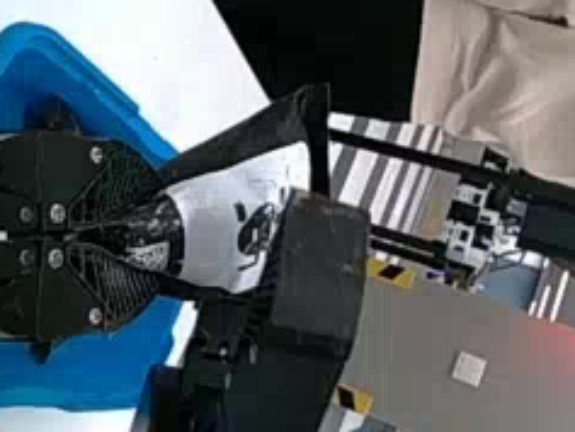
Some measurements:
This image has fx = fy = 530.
Out of the spot at pixel (386,117) and the spot at pixel (462,35), which is closer in? -> spot at pixel (462,35)
How far does the spot at pixel (13,57) lie from the point of view of this shot in inches? -> 12.6
the spot at pixel (471,188) vs the spot at pixel (277,302), which is further away -> spot at pixel (471,188)
The spot at pixel (501,202) or the spot at pixel (377,81): which one is nearer the camera? -> spot at pixel (377,81)
In three-dimensional space, how far apart are the spot at pixel (386,117) and the spot at pixel (462,35) in inches? -> 9.9
Taking depth into account, what's the distance between the spot at pixel (277,302) and the spot at pixel (501,202) in inches? -> 340.7
